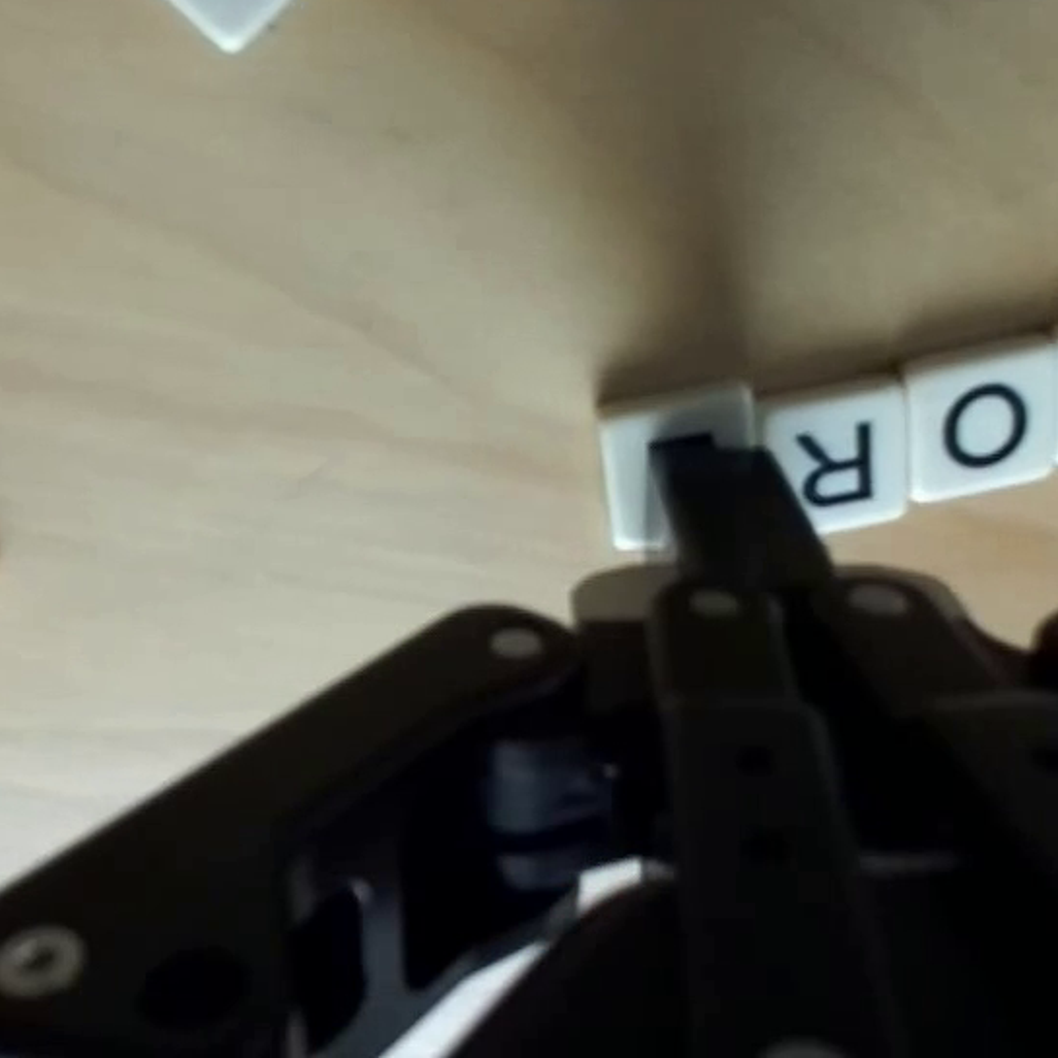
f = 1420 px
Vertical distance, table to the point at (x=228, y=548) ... 0.00 meters
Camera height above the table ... 0.15 meters
